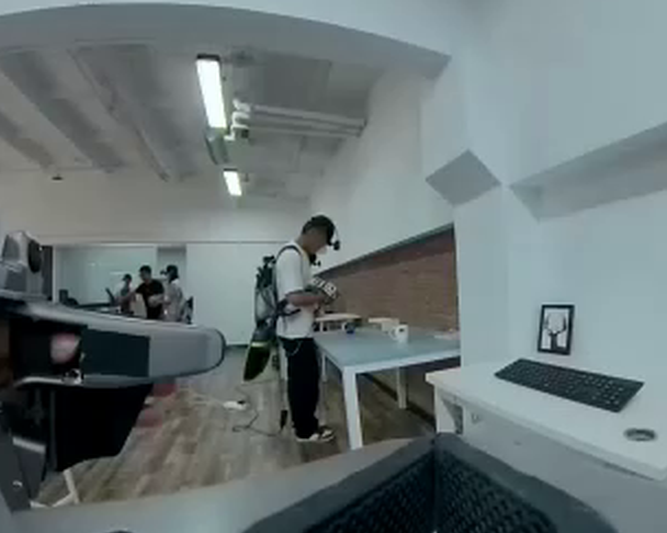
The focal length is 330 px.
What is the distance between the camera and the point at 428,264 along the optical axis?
2287 mm

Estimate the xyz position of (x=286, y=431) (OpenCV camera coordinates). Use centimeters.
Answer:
(-41.3, 126.1, 251.3)

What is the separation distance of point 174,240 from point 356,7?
18.569ft

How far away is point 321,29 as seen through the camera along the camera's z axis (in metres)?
1.265

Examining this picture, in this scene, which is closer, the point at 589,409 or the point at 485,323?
the point at 589,409

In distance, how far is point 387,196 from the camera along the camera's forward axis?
271.1 cm

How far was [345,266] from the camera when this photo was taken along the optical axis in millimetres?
4257

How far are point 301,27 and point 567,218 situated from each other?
1355mm

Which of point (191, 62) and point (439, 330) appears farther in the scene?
point (191, 62)

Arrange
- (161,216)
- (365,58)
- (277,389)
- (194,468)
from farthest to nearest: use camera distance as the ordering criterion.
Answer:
1. (161,216)
2. (277,389)
3. (194,468)
4. (365,58)

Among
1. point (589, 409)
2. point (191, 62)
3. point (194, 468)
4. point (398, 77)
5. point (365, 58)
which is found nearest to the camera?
point (589, 409)

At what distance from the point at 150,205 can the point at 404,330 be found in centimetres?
584.4

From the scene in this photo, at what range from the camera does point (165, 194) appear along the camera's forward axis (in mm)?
6104

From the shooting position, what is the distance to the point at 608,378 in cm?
60.5

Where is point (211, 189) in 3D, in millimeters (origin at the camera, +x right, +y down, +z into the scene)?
(-2263, -1381, 6232)

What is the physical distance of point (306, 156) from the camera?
15.985 feet

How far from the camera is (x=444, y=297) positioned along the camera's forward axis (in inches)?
81.90

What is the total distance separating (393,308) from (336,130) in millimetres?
2002

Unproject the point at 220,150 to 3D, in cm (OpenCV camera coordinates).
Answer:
(-152.5, -149.6, 439.6)

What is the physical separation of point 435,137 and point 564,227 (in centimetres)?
75.5

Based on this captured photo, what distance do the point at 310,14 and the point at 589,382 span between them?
64.33 inches

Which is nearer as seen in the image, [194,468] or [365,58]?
[365,58]

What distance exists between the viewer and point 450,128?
53.52 inches
